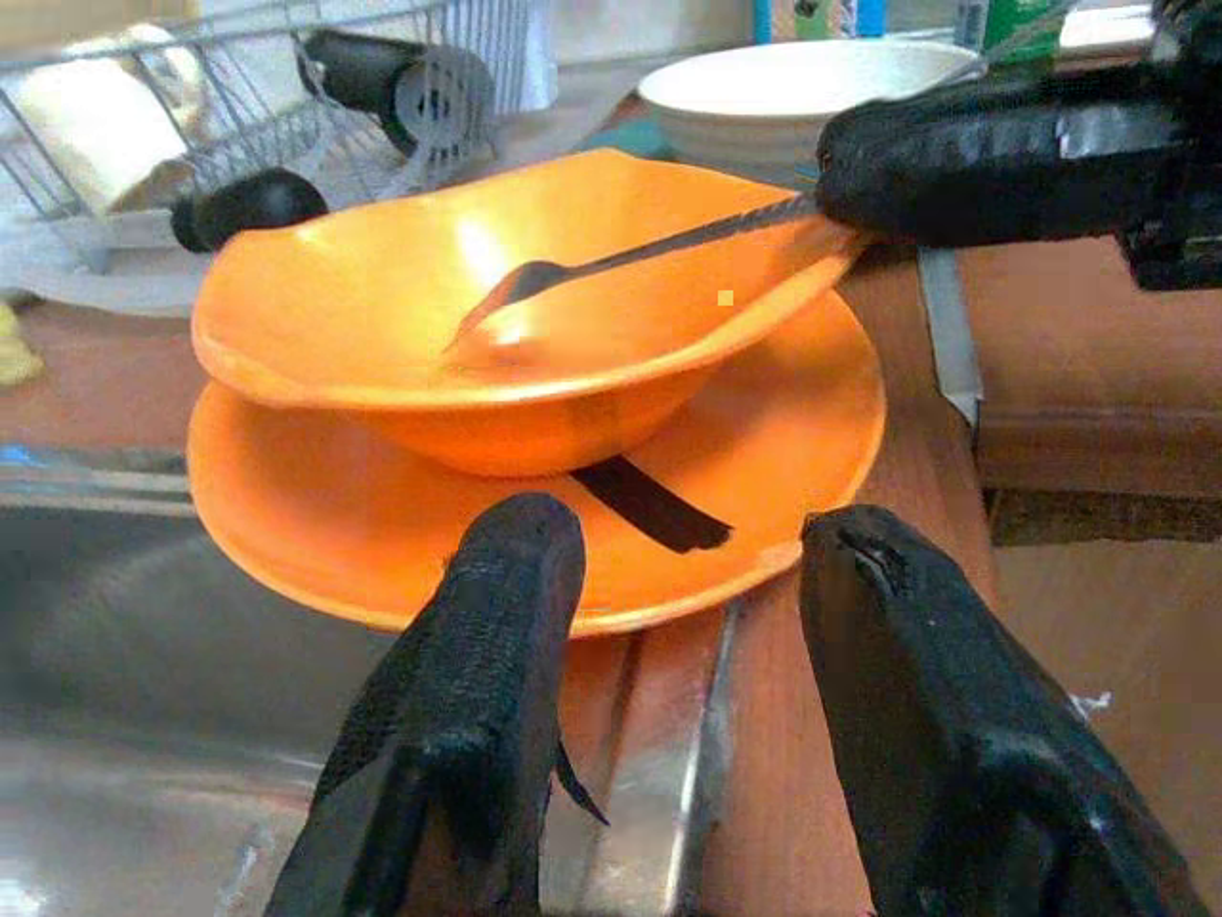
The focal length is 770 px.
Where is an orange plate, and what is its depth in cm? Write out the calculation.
Position in the image: (337, 516)
Endpoints: (214, 536), (879, 439)
Apparent size = √((879 − 214)² + (536 − 439)²) = 672 px
Real size ≈ 17.5 cm
Distance from the camera = focal length × real size / apparent size = 770 × 17.5 / 672 = 20.1 cm
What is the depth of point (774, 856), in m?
0.15
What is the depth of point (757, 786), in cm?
15.8
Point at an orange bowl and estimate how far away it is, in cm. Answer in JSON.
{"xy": [333, 310], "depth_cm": 25.1}
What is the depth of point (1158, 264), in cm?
16.2
